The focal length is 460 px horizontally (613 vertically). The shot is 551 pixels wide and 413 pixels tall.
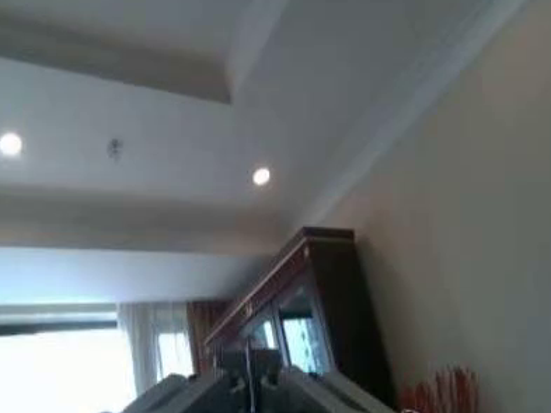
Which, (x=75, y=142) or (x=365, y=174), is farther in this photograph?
(x=365, y=174)

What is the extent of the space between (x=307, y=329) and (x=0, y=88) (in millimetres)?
1955

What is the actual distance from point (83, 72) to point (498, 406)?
89.99 inches

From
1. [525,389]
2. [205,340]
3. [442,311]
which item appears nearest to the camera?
[525,389]

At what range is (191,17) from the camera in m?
2.116

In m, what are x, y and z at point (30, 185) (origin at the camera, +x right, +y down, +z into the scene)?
(-1.436, -0.094, 2.499)

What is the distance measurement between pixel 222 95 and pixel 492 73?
1.360 m

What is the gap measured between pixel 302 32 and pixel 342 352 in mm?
1339

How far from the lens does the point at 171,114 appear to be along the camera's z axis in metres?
2.425

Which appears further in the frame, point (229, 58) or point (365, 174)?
point (365, 174)

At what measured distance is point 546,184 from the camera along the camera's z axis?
2.177 metres

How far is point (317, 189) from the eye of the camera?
3.440 meters

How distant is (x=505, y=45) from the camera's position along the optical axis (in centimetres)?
236.1

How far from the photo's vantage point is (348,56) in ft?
8.329

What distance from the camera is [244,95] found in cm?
251.8

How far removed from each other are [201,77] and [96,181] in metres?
0.839

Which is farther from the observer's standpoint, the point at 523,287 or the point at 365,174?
the point at 365,174

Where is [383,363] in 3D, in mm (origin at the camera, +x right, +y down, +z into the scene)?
(627, 699, 2791)

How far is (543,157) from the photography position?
219.3 cm

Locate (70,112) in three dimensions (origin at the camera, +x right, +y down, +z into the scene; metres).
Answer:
(-1.029, -0.356, 2.174)

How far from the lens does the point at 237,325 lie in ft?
11.195

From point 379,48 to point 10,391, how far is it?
317.2 centimetres

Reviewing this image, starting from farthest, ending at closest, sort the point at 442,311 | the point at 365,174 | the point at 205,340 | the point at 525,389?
1. the point at 205,340
2. the point at 365,174
3. the point at 442,311
4. the point at 525,389
